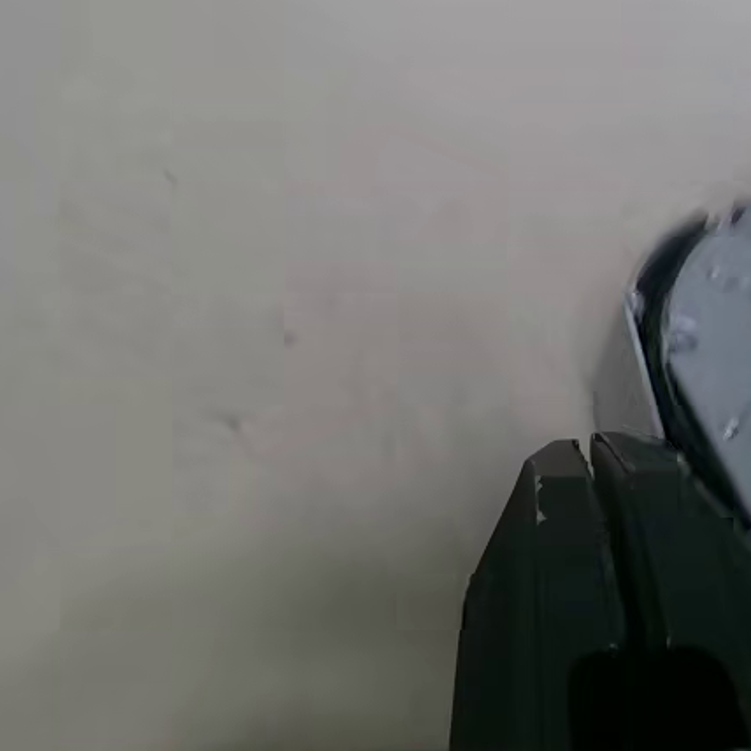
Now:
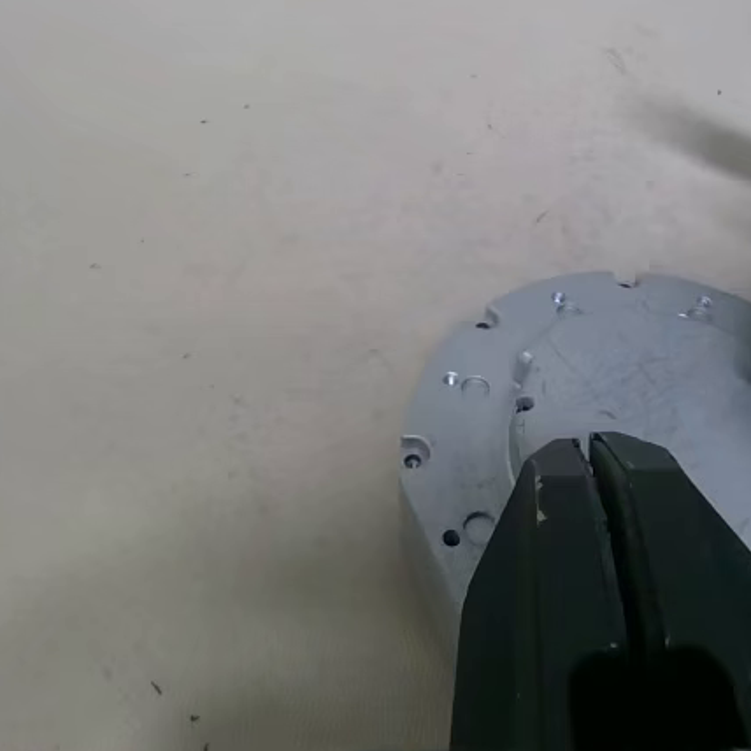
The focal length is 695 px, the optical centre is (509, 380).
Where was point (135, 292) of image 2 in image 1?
[560, 115]
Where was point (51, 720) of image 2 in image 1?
[520, 370]
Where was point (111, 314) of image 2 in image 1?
[544, 125]
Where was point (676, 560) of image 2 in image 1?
on the gripper
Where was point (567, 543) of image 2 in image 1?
on the gripper
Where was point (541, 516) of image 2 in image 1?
on the gripper
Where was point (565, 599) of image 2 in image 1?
on the gripper
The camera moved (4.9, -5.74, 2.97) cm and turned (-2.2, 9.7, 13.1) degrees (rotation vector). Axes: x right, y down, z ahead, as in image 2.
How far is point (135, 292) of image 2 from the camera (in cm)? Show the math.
Same point in image 1: (560, 115)
Lens distortion: small
Corrected for the turn = (560, 115) rotated by (2.2, -9.7, -13.1) degrees = (377, 90)
Disparity in x = 377 - 135 = 242 px
Pixels from centre = 377 - 509 = -132 px
Depth = (focal length · move right - pixels from centre · move ahead) / disparity = (695 · 4.9 - (-132) · 2.97) / 242 = (3405.5 - (-392.04)) / 242 = 3797.54 / 242 = 15.7 cm
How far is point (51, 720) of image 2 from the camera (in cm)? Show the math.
Same point in image 1: (520, 370)
Lens distortion: too large to triangulate
Depth ≈ 10.5 cm
